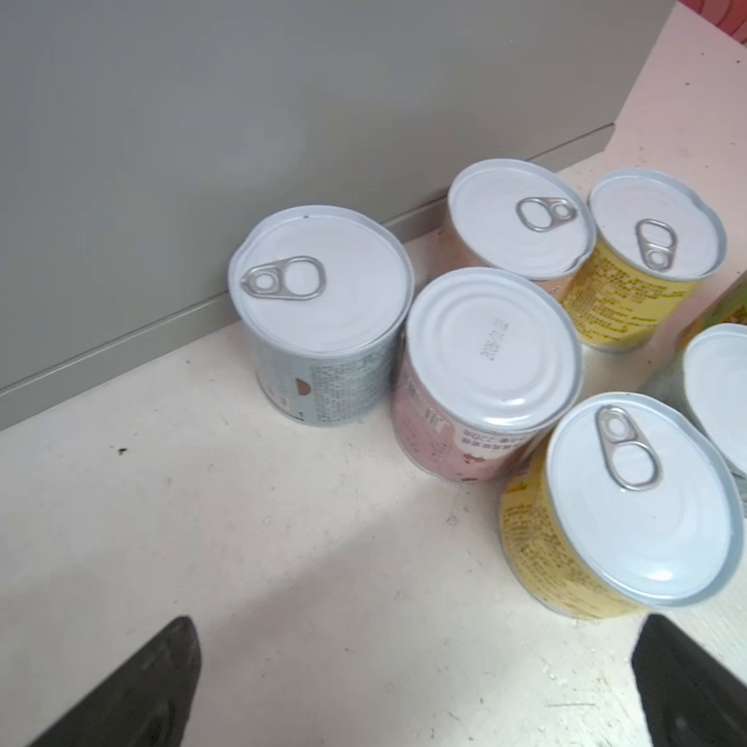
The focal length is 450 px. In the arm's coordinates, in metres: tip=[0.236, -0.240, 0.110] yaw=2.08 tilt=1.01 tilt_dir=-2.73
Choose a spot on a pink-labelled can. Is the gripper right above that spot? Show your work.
Pink-labelled can: at (520, 227)
Going straight down, the gripper lands at: (374, 662)
Gap right in the picture ≈ 0.059 m
Gap up in the picture ≈ 0.172 m
Picture right, in the arm's axes = (cos(yaw), sin(yaw)) = (cos(2.08), sin(2.08)) = (-0.487, 0.873)
Picture up, in the arm's axes = (-sin(yaw), cos(yaw)) = (-0.873, -0.487)
Move = gap right × picture right + gap up × picture up = 0.059 × (-0.487, 0.873) + 0.172 × (-0.873, -0.487) = (-0.179, -0.032) m
Target = tip + move = (0.236, -0.240) + (-0.179, -0.032) = (0.057, -0.272) m
Length of the move = √((-0.179)² + (-0.032)²) = 0.182 m
Lined up (within 0.02 m)? 0.182 ≥ 0.02, so no
